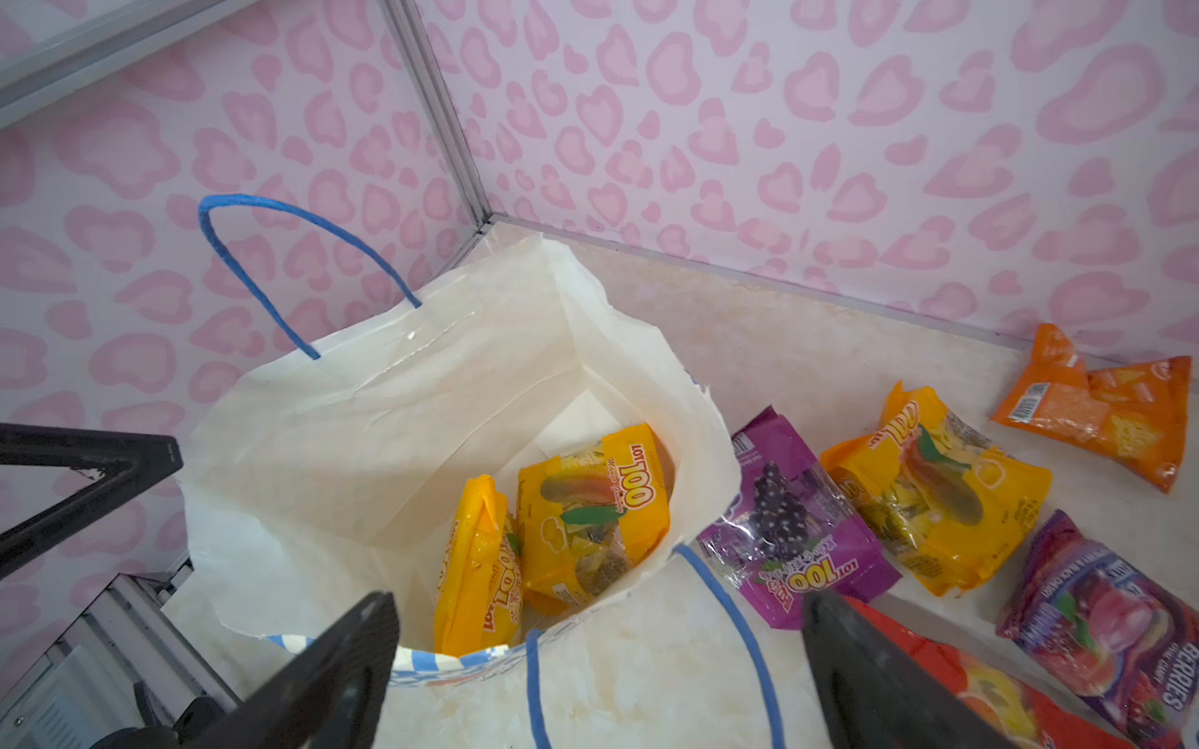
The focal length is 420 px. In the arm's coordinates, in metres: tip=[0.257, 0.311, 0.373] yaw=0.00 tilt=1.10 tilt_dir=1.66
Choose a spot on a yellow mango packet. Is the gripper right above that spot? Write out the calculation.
Yellow mango packet: pixel (943, 495)
Where the gripper would land: (656, 680)
Error right in the image ≈ 0.270 m
Error up in the image ≈ 0.124 m
Image right, in the arm's axes = (cos(yaw), sin(yaw)) = (cos(0.00), sin(0.00)) = (1.000, 0.000)
Image up, in the arm's axes = (-sin(yaw), cos(yaw)) = (0.000, 1.000)
Move = error right × image right + error up × image up = 0.270 × (1.000, 0.000) + 0.124 × (0.000, 1.000) = (0.270, 0.124) m
New position = tip + move = (0.257, 0.311) + (0.270, 0.124) = (0.527, 0.435) m
Length of the move = √(0.270² + 0.124²) = 0.297 m
Lined up (within 0.02 m)? 0.297 ≥ 0.02, so no
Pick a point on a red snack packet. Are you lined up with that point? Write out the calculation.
Red snack packet: pixel (1021, 713)
Where the gripper would land: (656, 680)
Error right in the image ≈ 0.264 m
Error up in the image ≈ -0.023 m
Image right, in the arm's axes = (cos(yaw), sin(yaw)) = (cos(0.00), sin(0.00)) = (1.000, 0.000)
Image up, in the arm's axes = (-sin(yaw), cos(yaw)) = (0.000, 1.000)
Move = error right × image right + error up × image up = 0.264 × (1.000, 0.000) + (-0.023) × (0.000, 1.000) = (0.264, -0.023) m
New position = tip + move = (0.257, 0.311) + (0.264, -0.023) = (0.521, 0.288) m
Length of the move = √(0.264² + (-0.023)²) = 0.265 m
Lined up (within 0.02 m)? 0.265 ≥ 0.02, so no
